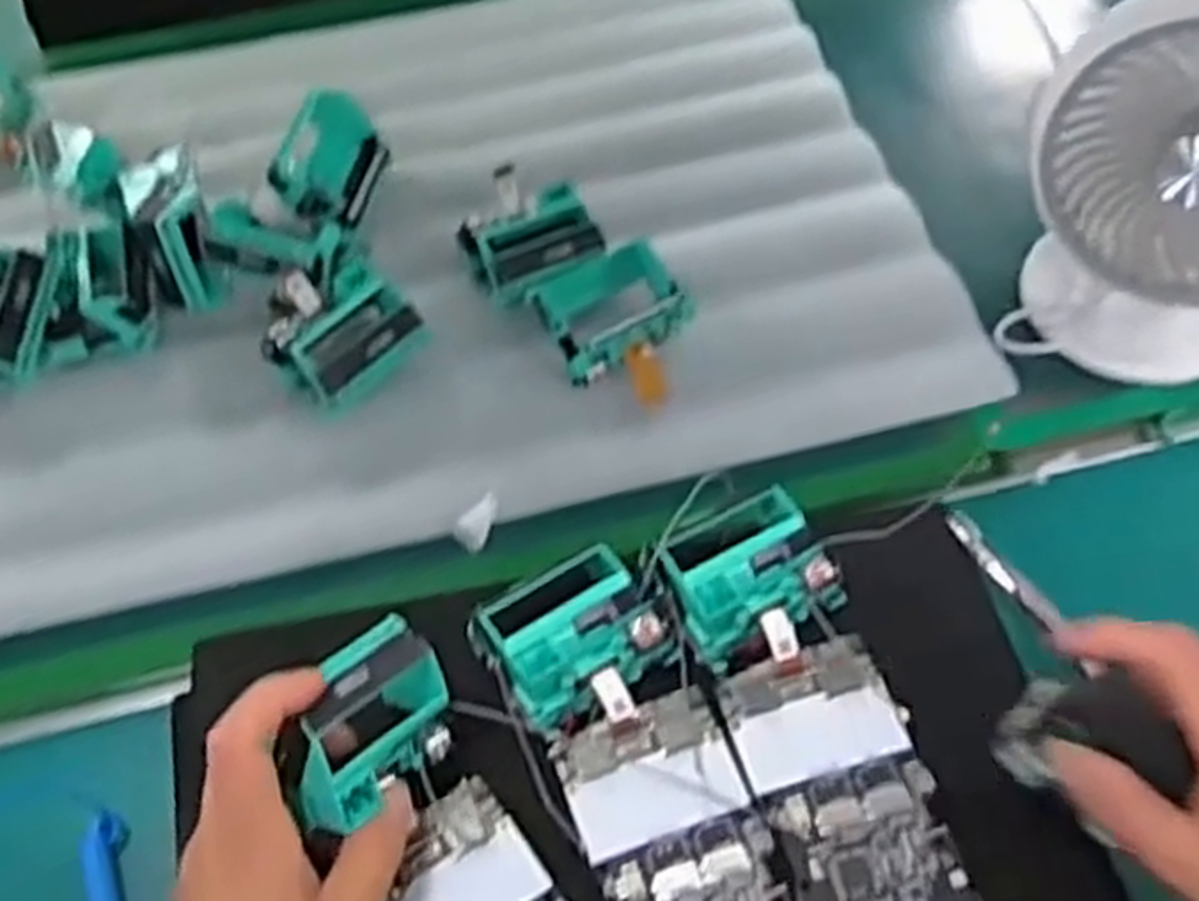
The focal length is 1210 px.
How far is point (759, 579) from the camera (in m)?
0.503
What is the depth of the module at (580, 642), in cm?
50.4
